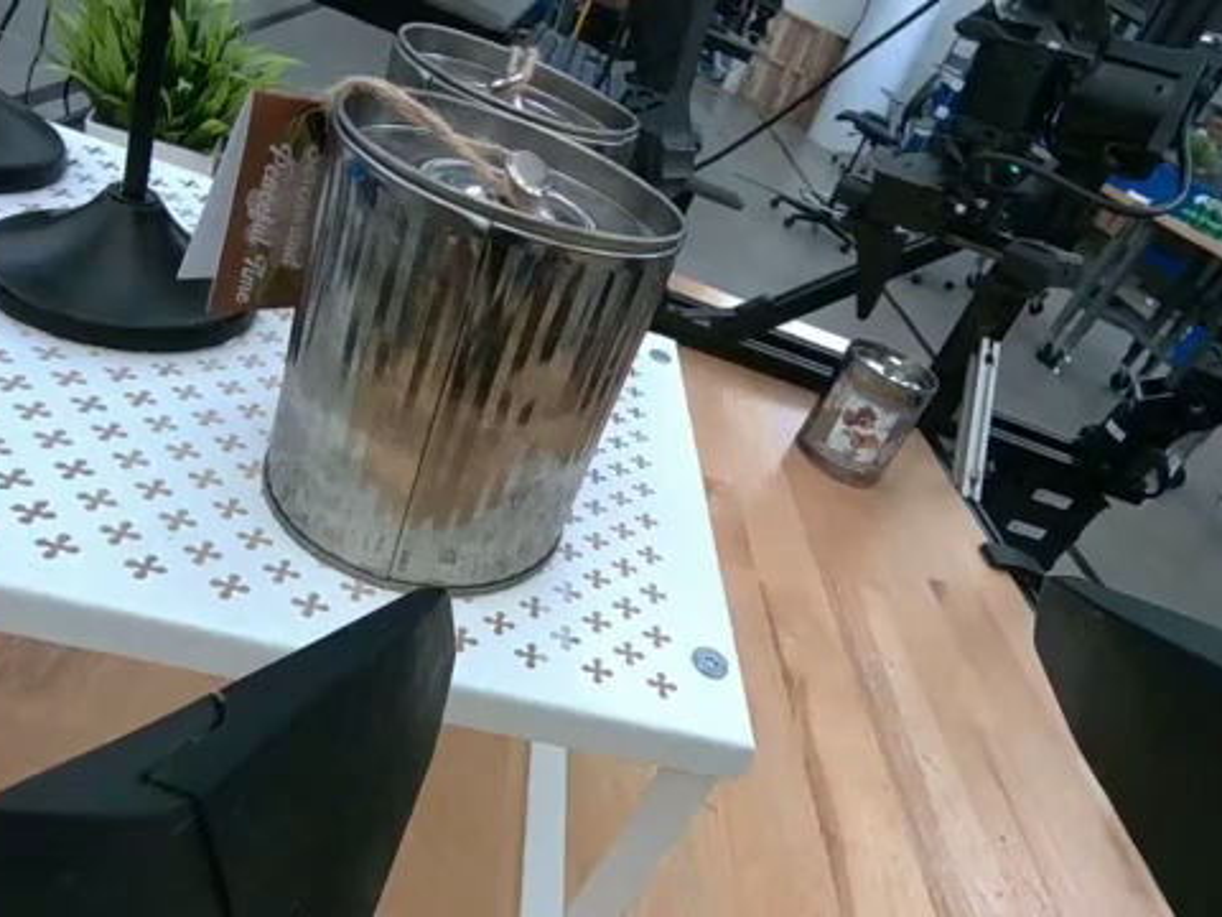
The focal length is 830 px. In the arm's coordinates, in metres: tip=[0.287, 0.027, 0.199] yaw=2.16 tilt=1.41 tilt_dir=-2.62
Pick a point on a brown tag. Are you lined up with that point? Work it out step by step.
Brown tag: at (263, 263)
Where the gripper would land if lowered straight down: (572, 913)
Offset right in the image ≈ -0.099 m
Offset up in the image ≈ 0.093 m
Image right, in the arm's axes = (cos(yaw), sin(yaw)) = (cos(2.16), sin(2.16)) = (-0.556, 0.831)
Image up, in the arm's axes = (-sin(yaw), cos(yaw)) = (-0.831, -0.556)
Move = offset right * image right + offset up * image up = -0.099 * (-0.556, 0.831) + 0.093 * (-0.831, -0.556) = (-0.022, -0.134) m
New position = tip + move = (0.287, 0.027) + (-0.022, -0.134) = (0.265, -0.107) m
Distance to move = sqrt((-0.022)^2 + (-0.134)^2) = 0.136 m
Lined up (within 0.02 m)? 0.136 >= 0.02, so no
